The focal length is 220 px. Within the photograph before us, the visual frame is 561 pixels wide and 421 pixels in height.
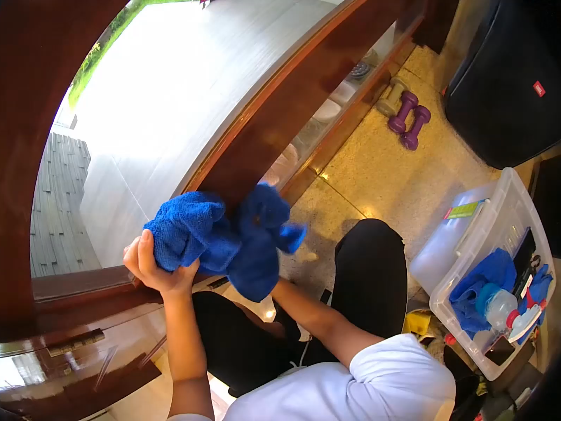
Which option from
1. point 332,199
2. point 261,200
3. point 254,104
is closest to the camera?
point 254,104

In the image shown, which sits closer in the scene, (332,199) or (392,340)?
(392,340)

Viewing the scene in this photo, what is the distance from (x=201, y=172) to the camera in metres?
0.236

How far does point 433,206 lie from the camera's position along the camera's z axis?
1.942 feet

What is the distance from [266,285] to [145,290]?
0.238m

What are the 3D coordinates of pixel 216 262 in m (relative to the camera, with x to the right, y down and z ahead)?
(-0.087, 0.072, 0.280)

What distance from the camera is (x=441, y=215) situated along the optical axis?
0.587m

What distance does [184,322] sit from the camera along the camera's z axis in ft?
0.880

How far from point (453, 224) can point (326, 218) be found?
16.56 inches

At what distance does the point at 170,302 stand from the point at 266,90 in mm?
314

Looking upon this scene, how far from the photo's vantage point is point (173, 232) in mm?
195

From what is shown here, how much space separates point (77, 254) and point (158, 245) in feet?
5.474

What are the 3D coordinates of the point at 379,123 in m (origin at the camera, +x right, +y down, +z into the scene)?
(0.348, -0.297, 0.645)

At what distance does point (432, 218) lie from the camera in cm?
59.6

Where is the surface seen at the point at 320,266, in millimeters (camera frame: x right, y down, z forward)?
(137, 188, 697)

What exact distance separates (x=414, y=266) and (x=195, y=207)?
0.658 metres

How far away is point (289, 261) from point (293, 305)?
350 millimetres

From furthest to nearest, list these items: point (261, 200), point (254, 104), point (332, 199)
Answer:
point (332, 199) → point (261, 200) → point (254, 104)

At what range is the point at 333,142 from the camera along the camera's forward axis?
0.690 meters

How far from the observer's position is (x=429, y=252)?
0.517 metres

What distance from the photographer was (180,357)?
260 mm

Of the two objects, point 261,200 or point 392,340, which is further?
point 261,200
